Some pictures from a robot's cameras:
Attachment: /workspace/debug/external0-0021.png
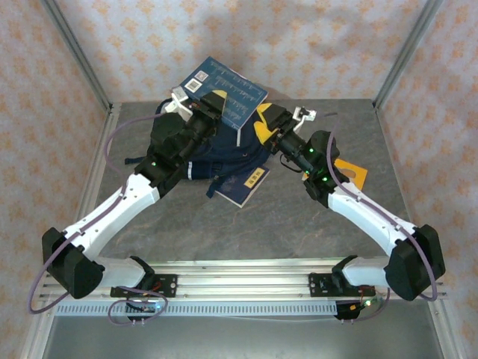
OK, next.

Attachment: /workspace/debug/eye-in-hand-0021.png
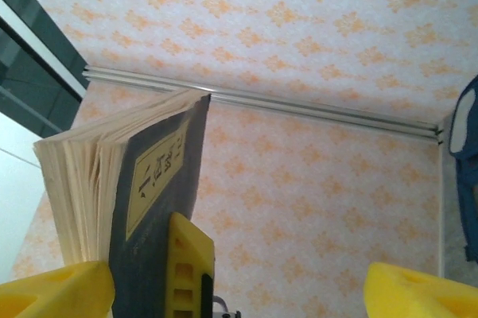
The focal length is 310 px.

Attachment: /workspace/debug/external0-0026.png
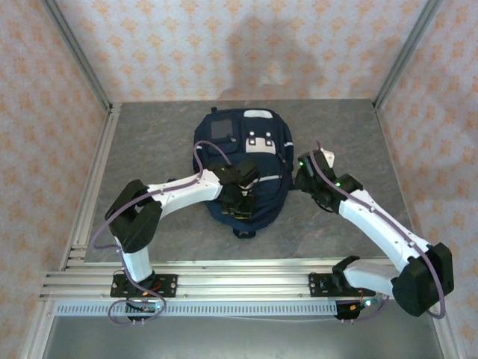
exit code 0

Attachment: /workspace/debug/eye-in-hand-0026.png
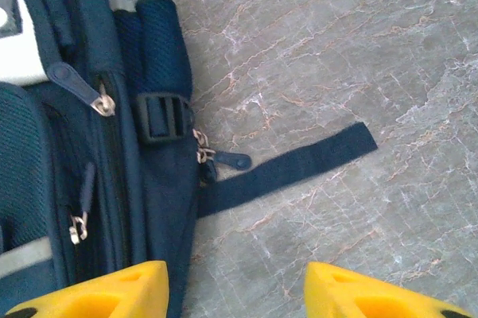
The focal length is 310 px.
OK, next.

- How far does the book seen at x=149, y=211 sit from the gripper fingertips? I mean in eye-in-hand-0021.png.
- approx. 5.3cm
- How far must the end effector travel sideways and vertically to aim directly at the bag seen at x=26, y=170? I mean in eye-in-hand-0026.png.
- left: 10.5cm, then up: 0.1cm
